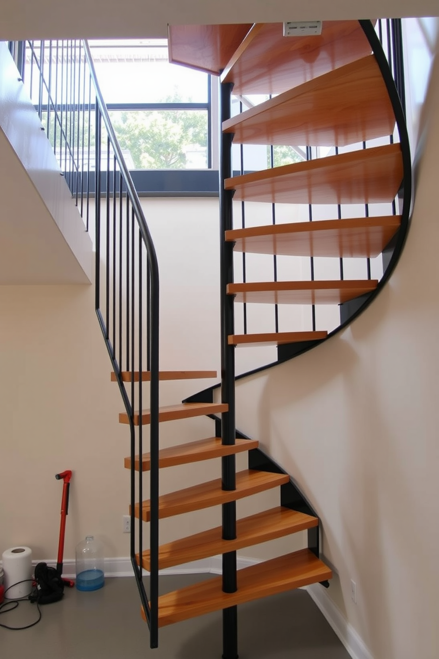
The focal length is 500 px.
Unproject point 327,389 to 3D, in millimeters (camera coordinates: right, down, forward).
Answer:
(559, 308, 2559)

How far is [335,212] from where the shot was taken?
3082mm

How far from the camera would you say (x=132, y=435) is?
2.08 metres

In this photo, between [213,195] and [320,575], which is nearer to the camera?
[320,575]

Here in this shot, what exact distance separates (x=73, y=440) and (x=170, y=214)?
5.49 feet

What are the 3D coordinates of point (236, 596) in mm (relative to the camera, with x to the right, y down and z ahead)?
(75, 1179, 2189)

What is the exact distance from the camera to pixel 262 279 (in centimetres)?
343

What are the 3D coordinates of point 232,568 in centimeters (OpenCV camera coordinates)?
(6, 110, 228)

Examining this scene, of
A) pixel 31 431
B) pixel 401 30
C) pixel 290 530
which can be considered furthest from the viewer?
pixel 31 431

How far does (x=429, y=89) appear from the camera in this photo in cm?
176

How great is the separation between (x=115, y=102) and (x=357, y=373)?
10.4 feet

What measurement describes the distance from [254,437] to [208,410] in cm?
94

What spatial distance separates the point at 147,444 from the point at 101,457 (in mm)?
397

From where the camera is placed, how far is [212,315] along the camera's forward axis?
337 cm

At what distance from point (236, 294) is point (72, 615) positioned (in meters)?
1.94

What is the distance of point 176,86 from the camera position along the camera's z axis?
4098 millimetres

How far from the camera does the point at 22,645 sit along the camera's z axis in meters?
2.40

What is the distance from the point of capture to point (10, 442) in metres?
3.28

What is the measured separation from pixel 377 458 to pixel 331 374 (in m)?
0.56

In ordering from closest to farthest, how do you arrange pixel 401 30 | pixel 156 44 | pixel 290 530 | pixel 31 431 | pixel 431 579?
pixel 431 579 → pixel 401 30 → pixel 290 530 → pixel 31 431 → pixel 156 44

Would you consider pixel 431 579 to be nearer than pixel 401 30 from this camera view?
Yes

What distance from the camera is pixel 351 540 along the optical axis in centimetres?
232

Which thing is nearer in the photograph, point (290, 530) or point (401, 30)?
point (401, 30)
